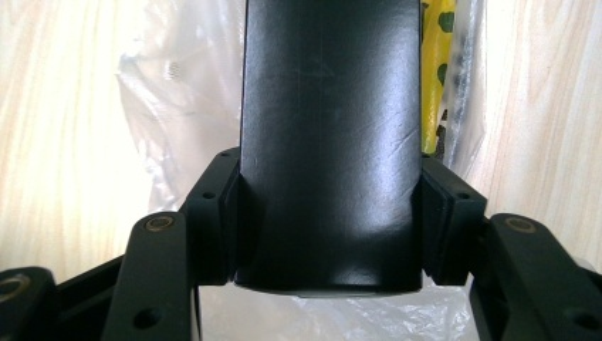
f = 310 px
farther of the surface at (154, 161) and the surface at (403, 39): The surface at (154, 161)
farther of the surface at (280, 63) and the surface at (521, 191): The surface at (521, 191)
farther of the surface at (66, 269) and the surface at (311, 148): The surface at (66, 269)
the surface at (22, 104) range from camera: 223 mm
